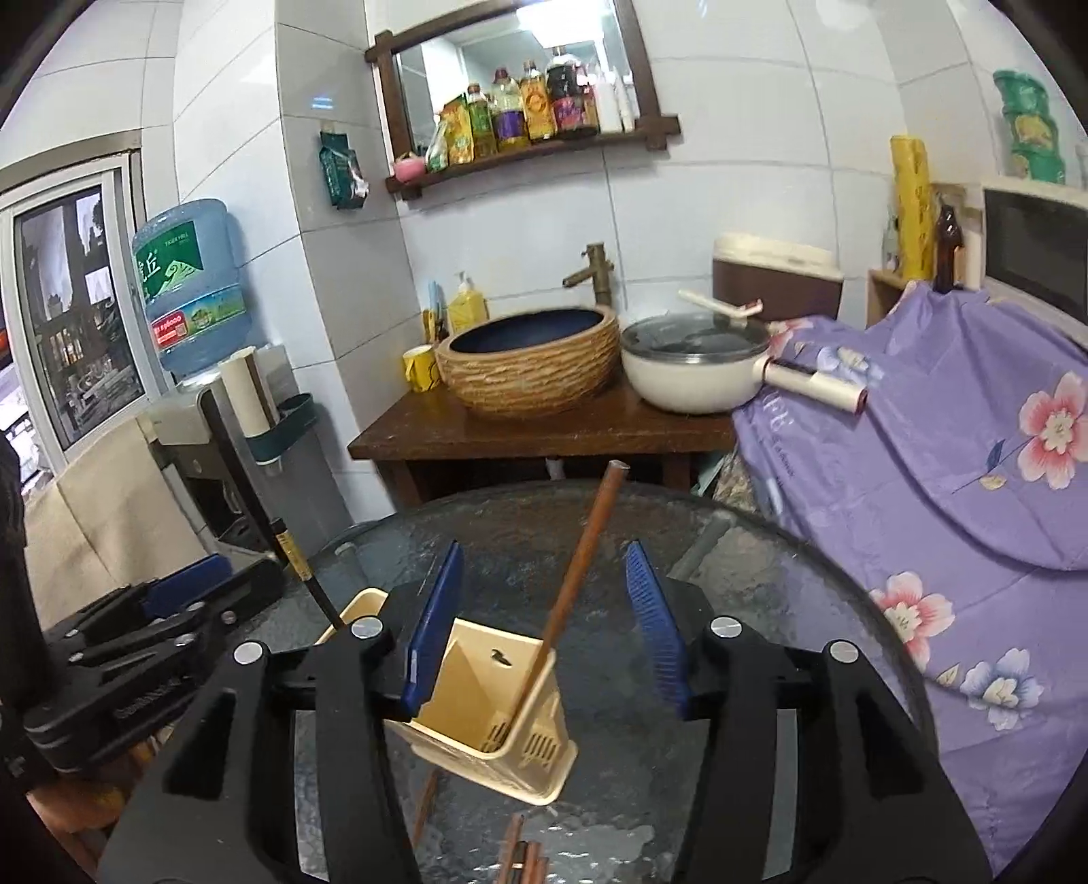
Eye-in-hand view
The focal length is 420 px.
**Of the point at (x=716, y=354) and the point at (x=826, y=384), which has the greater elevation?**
The point at (x=716, y=354) is higher.

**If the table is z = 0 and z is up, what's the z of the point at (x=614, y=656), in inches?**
Its height is 0.0 inches.

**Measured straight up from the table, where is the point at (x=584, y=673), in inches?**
It's 0.0 inches up.

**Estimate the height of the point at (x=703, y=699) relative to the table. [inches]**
It's 10.6 inches up.

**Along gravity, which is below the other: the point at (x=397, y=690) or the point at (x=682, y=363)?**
It's the point at (x=682, y=363).

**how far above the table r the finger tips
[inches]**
I'd estimate 10.0 inches.

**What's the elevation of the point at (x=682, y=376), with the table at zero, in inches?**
It's 3.6 inches up.

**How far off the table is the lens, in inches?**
It's 13.7 inches up.

